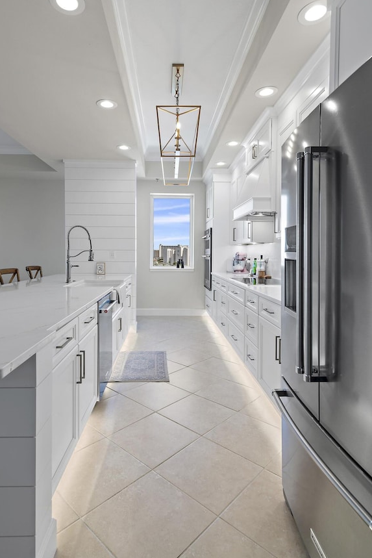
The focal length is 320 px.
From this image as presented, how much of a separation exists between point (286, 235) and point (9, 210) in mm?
6168

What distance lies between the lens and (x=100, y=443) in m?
2.02

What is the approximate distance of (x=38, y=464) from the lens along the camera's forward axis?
42.0 inches

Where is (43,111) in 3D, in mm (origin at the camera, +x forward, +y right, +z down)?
(3010, -1370, -1609)

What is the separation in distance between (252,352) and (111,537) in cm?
180

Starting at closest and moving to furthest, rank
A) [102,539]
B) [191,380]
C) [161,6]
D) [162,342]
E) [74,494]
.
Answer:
[102,539]
[74,494]
[161,6]
[191,380]
[162,342]

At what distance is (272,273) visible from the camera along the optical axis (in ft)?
12.3

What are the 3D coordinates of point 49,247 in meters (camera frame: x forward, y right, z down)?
(6.26, -2.69, -0.63)

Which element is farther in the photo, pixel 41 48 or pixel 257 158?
pixel 257 158

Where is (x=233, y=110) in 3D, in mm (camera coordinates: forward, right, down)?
(3178, 474, -1687)

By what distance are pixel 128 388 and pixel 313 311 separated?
2.14 metres

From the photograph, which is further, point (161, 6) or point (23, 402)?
point (161, 6)

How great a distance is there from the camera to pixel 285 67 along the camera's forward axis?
2.37 metres

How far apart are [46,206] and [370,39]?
238 inches

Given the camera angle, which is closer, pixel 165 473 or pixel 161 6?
pixel 165 473

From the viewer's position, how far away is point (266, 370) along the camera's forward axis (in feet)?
8.16

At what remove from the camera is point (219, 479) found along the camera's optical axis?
5.61 ft

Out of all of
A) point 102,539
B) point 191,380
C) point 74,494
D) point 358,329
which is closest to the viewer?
point 358,329

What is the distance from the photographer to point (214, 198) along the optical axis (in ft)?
17.3

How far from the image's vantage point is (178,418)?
7.69 ft

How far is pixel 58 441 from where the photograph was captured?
1.44m

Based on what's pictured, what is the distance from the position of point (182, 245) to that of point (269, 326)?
13.8 ft

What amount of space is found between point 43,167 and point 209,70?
3410mm
